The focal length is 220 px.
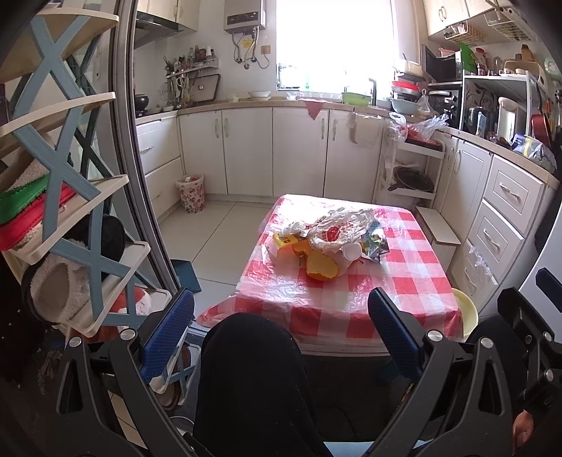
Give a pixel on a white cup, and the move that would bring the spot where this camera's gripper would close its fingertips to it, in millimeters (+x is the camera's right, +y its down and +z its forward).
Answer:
[353,251], offset (153, 13, 296)

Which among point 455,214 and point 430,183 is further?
point 430,183

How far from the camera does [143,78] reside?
1.347m

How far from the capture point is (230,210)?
1606 mm

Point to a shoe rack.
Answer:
(70, 218)

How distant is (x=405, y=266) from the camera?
47.2 centimetres

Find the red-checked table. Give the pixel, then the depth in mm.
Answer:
(393, 281), 432 mm

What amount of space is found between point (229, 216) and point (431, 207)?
1.418 meters

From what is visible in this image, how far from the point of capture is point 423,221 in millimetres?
1021

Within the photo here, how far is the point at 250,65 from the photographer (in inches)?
60.46

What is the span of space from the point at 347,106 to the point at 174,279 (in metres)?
1.345

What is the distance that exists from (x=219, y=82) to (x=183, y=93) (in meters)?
0.356

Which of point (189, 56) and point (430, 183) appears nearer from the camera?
point (430, 183)

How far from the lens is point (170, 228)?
4.554ft

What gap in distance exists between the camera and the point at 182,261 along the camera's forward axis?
108.7 centimetres

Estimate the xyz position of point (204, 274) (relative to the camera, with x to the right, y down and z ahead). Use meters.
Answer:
(-0.382, 0.235, 1.039)

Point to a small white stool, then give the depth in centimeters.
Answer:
(439, 232), 90.5 centimeters

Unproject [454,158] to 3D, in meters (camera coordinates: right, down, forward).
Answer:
(1.006, -0.406, 0.891)

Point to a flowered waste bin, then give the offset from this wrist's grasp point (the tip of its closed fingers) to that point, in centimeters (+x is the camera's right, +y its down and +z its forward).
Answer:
(191, 192), offset (-64.8, -29.9, 136.2)

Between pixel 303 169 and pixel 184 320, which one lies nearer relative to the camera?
pixel 184 320

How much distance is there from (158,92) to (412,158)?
90.70 inches

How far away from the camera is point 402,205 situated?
1253mm

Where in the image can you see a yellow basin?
[467,313]
